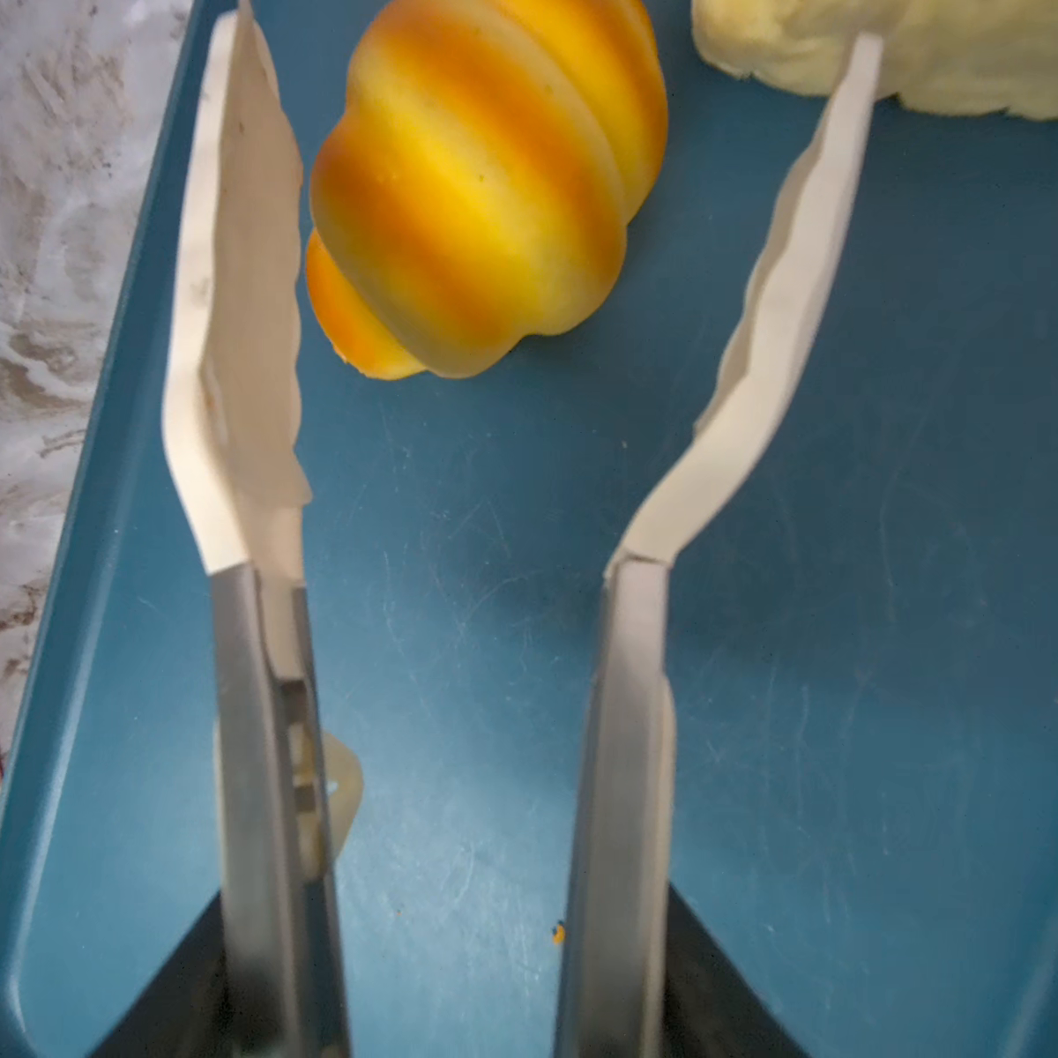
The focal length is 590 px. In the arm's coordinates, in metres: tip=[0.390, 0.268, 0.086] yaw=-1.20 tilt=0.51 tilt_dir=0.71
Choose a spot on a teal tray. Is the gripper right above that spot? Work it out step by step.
Teal tray: at (984, 592)
Where the gripper would land: (493, 740)
Gap right in the picture ~ 0.112 m
Gap up in the picture ~ 0.038 m
Picture right, in the arm's axes = (cos(yaw), sin(yaw)) = (cos(-1.20), sin(-1.20)) = (0.362, -0.932)
Picture up, in the arm's axes = (-sin(yaw), cos(yaw)) = (0.932, 0.362)
Move = gap right * picture right + gap up * picture up = 0.112 * (0.362, -0.932) + 0.038 * (0.932, 0.362) = (0.076, -0.091) m
New position = tip + move = (0.390, 0.268) + (0.076, -0.091) = (0.466, 0.177) m
Length of the move = sqrt(0.076**2 + (-0.091)**2) = 0.119 m
Lined up (within 0.02 m)? 0.119 >= 0.02, so no
